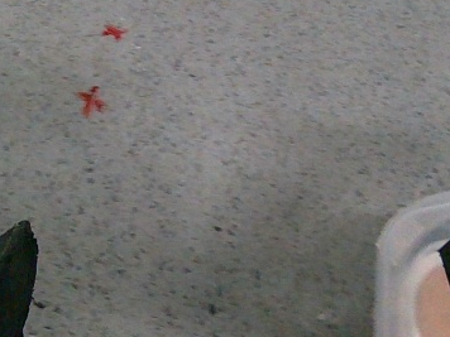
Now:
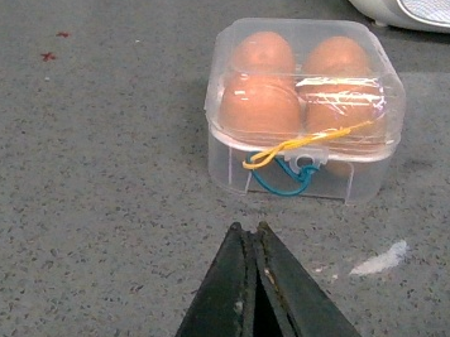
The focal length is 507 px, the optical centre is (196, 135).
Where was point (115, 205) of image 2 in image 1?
out of view
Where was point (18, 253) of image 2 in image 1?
out of view
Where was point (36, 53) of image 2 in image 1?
[71, 87]
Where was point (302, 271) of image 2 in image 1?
on the gripper
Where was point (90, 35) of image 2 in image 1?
[157, 36]
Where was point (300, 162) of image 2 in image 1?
out of view
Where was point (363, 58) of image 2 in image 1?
out of view
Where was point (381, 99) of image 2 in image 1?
out of view
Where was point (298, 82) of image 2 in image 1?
out of view
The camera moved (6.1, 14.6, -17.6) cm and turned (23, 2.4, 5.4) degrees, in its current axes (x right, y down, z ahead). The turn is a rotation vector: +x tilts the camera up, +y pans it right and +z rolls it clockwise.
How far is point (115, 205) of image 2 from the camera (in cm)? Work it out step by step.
In image 1: out of view, so can't triangulate
Depth ≈ 25.6 cm
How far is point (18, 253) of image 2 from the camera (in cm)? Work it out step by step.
In image 1: out of view, so can't triangulate
Depth ≈ 22.5 cm
